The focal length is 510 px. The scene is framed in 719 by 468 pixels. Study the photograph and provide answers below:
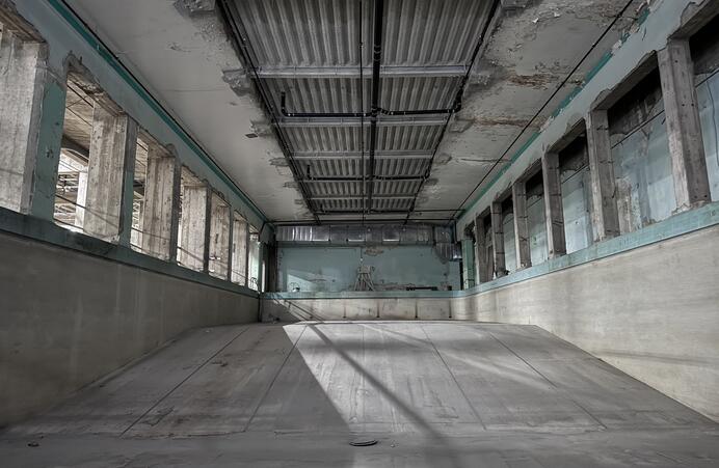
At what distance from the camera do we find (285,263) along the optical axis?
15023 millimetres

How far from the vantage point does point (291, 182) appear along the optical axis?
10672mm

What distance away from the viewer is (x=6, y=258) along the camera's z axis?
425cm

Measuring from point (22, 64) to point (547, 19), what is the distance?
5.18 m

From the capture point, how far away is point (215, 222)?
10656mm

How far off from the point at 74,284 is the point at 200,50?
2.90 metres

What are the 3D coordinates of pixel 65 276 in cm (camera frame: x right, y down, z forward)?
(-289, 42, 501)

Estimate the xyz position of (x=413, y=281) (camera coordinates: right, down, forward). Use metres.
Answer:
(1.56, 1.39, 14.76)

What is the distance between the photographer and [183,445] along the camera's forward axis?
3.99 meters

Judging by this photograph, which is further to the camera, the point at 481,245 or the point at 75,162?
the point at 481,245

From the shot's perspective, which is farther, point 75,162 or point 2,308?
point 75,162

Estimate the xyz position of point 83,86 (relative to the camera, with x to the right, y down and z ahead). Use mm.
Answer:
(-3149, -1684, 5797)

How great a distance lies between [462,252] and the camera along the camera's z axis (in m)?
14.0

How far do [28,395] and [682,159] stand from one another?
20.5 feet

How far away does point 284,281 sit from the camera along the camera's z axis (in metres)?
14.9

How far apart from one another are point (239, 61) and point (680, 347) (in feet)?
18.2

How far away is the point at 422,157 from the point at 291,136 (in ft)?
8.13

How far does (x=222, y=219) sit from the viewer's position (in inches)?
419

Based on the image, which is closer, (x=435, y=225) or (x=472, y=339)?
(x=472, y=339)

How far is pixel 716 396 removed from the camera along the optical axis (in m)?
4.27

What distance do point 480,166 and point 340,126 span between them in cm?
318

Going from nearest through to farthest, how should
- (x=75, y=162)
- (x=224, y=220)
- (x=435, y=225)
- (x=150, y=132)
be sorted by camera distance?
(x=150, y=132), (x=75, y=162), (x=224, y=220), (x=435, y=225)

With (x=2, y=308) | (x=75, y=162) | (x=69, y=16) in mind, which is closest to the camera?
(x=2, y=308)
